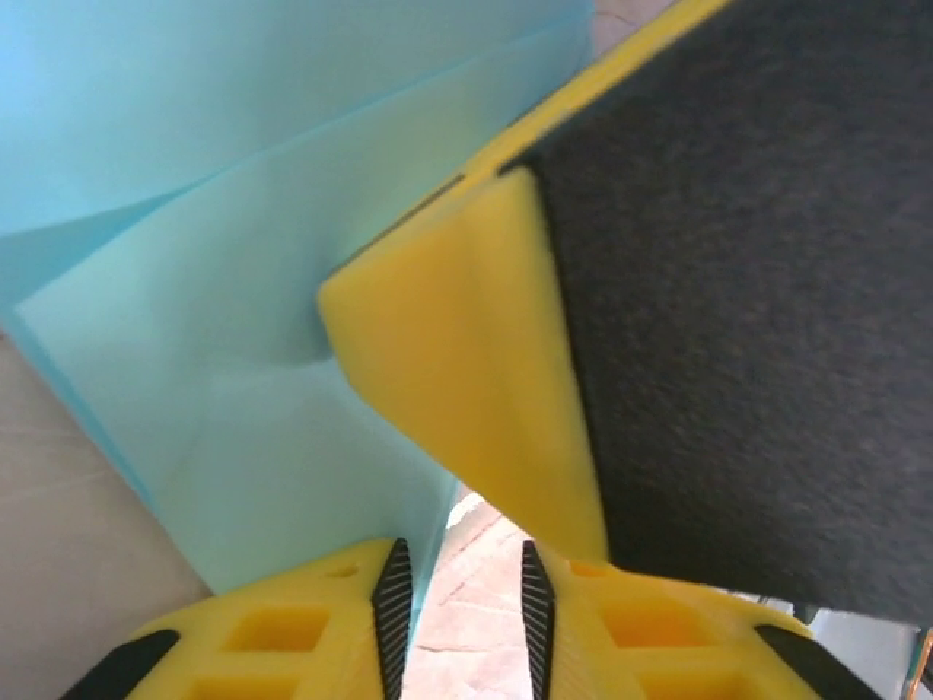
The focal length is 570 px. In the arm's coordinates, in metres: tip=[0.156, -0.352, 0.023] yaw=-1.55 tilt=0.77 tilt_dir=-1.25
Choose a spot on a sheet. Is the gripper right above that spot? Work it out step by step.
Sheet: pixel (219, 365)
Where the gripper would land: (432, 549)
Offset right in the picture ~ -0.032 m
Offset up in the picture ~ 0.040 m
Picture right, in the arm's axes = (cos(yaw), sin(yaw)) = (cos(-1.55), sin(-1.55)) = (0.021, -1.000)
Picture up, in the arm's axes = (-sin(yaw), cos(yaw)) = (1.000, 0.021)
Move = offset right * picture right + offset up * picture up = -0.032 * (0.021, -1.000) + 0.040 * (1.000, 0.021) = (0.039, 0.033) m
Target = tip + move = (0.156, -0.352) + (0.039, 0.033) = (0.195, -0.319) m
Distance to move = sqrt(0.039**2 + 0.033**2) = 0.051 m
Lined up (within 0.02 m)? 0.051 >= 0.02, so no
